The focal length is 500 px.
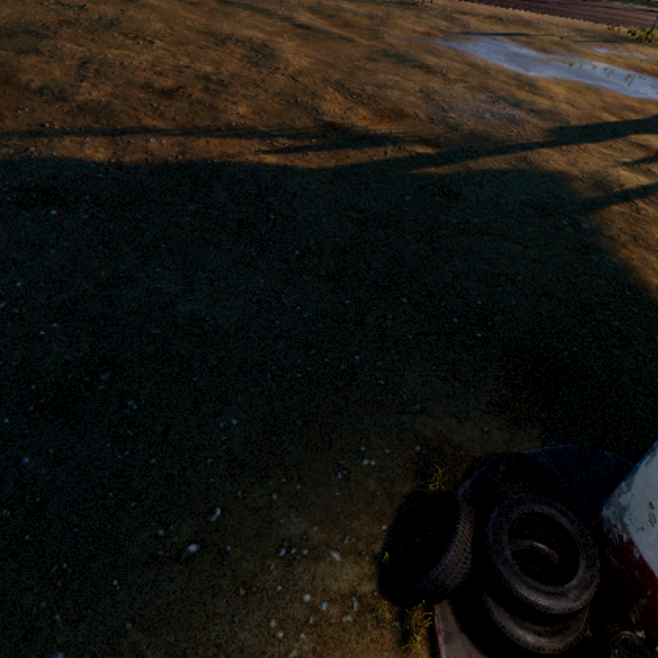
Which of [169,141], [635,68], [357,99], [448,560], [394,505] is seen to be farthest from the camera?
[635,68]

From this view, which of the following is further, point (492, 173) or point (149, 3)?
point (149, 3)

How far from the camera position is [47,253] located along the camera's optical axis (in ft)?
19.3

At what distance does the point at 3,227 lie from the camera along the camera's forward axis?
617cm

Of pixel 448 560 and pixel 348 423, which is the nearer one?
pixel 448 560

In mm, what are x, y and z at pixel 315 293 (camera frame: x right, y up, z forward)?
(-122, 413, 5735)

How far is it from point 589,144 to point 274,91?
22.4ft

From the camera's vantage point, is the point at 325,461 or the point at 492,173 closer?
the point at 325,461

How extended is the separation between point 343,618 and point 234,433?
165 centimetres

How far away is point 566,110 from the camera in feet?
37.8

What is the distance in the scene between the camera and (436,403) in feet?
15.2

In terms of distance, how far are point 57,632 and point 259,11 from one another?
16.2 metres

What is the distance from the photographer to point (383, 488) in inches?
157

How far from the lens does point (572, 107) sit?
1186 cm

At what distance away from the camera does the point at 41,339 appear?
4946mm

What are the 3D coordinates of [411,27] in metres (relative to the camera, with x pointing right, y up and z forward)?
(2.78, 10.16, 15.96)

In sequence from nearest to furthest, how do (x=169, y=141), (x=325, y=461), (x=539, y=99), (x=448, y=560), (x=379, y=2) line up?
(x=448, y=560) < (x=325, y=461) < (x=169, y=141) < (x=539, y=99) < (x=379, y=2)

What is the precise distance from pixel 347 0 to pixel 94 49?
34.3 ft

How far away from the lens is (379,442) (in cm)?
429

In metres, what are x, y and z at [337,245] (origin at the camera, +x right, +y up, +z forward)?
(0.14, 1.10, 6.48)

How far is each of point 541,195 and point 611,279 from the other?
2290mm

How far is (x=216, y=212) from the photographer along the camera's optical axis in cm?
682

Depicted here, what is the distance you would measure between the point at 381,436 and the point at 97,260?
147 inches
